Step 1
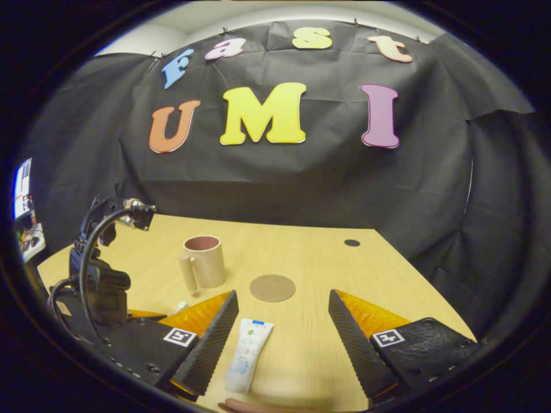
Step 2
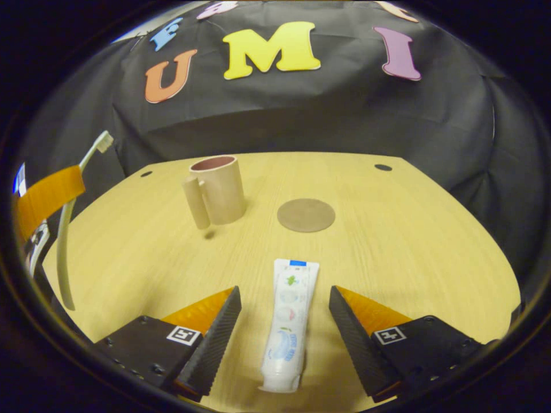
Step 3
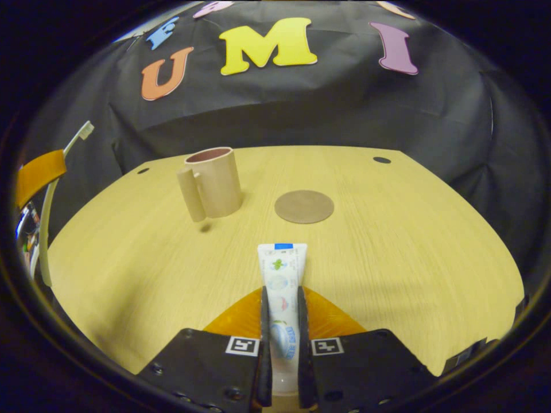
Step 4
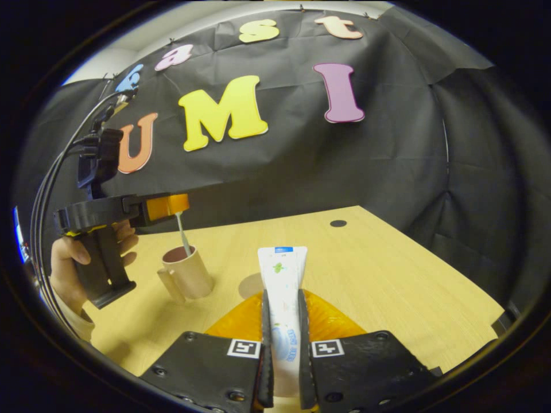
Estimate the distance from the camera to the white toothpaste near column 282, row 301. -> 0.123 m.
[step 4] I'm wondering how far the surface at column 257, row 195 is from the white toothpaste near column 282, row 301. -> 0.545 m.
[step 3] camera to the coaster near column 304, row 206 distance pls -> 0.272 m.
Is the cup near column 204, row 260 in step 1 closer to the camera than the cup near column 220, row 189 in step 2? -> No.
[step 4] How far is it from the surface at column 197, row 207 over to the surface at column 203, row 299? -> 0.468 m.
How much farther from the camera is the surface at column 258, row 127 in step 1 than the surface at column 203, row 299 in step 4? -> 0.376 m.
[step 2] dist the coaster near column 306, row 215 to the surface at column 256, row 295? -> 0.157 m.
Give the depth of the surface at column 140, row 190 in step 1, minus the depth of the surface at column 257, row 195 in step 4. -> 0.159 m.
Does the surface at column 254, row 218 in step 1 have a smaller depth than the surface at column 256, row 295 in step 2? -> No.
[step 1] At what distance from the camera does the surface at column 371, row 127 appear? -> 0.522 m.
